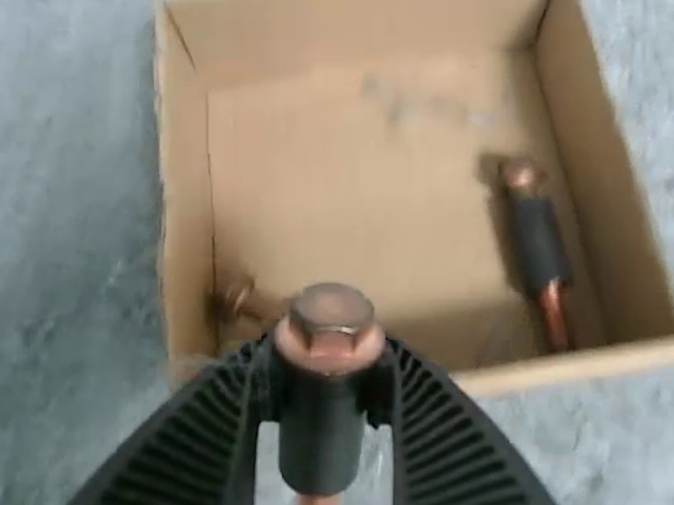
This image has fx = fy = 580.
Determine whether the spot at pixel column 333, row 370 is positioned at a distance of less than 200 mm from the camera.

yes

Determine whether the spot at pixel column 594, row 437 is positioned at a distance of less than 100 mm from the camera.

no

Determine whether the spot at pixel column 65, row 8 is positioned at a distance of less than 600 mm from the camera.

yes

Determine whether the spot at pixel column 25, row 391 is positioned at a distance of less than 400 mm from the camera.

yes

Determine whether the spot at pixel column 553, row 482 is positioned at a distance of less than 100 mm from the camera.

no

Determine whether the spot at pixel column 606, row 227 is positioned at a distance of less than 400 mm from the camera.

yes

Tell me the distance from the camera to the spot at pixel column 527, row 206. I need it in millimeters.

234 mm

